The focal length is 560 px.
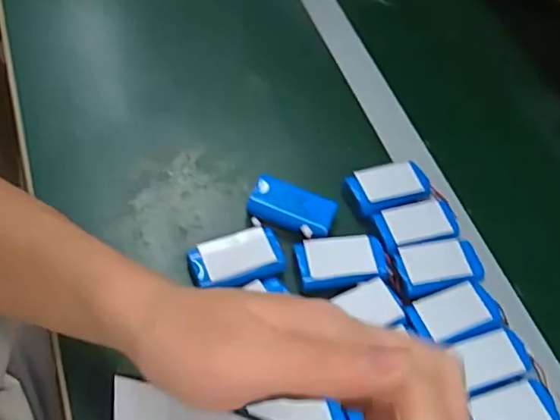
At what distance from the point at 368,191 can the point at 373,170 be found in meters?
0.022

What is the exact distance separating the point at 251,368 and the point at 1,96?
0.604m

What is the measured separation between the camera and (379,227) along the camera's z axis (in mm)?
440

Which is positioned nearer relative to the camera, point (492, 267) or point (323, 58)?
point (492, 267)

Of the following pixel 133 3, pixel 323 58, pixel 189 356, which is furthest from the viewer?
pixel 133 3

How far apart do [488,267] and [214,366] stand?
30.7 cm

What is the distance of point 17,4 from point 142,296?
0.590 metres

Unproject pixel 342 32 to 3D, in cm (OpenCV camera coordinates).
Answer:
(6.5, -18.4, 58.1)

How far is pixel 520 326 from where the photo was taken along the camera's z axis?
41.9 cm

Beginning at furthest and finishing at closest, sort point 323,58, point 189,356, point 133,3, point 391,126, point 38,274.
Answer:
point 133,3 → point 323,58 → point 391,126 → point 38,274 → point 189,356

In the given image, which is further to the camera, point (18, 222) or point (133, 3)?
point (133, 3)

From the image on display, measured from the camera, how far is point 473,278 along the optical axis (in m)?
0.419

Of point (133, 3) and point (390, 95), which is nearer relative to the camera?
point (390, 95)

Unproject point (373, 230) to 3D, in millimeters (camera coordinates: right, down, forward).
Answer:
(73, 16, 440)

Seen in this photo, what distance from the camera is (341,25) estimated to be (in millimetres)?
585

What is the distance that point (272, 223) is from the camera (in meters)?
0.442

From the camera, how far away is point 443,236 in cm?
43.5

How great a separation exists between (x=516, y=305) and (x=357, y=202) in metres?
0.144

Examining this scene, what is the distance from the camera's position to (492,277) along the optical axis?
0.434 meters

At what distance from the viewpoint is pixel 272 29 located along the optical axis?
2.115 ft

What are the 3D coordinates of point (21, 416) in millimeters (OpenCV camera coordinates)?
(-213, 170, 463)

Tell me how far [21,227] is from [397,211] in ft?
0.890

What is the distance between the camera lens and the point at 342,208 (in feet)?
1.492
